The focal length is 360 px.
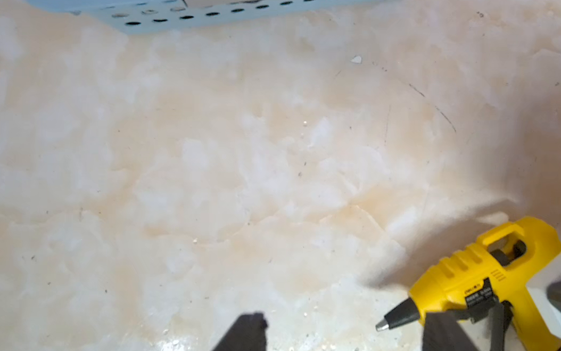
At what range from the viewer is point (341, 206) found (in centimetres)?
24.3

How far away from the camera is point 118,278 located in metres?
0.25

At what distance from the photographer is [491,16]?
0.756 feet

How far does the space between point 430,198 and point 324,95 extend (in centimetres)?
10.0

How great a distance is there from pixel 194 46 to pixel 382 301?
7.98 inches

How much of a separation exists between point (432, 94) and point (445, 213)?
0.08 meters

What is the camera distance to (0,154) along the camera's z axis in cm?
24.6

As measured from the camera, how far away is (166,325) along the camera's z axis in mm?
251

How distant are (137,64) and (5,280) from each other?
14.1 cm

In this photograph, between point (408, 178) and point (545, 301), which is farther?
point (408, 178)

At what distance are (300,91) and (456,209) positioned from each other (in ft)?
0.44

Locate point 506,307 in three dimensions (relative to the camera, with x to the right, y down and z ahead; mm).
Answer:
(155, 84, 234)

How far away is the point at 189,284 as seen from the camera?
24.9cm

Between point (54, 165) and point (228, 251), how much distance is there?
4.55 inches

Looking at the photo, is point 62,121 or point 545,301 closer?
point 545,301

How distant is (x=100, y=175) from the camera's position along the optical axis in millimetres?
245

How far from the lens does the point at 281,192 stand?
244 millimetres

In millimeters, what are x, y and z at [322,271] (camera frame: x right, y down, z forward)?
(31, 58, 247)

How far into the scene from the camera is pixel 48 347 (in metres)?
0.25

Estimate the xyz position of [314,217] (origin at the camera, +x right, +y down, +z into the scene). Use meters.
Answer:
(0.025, 0.025, 0.244)
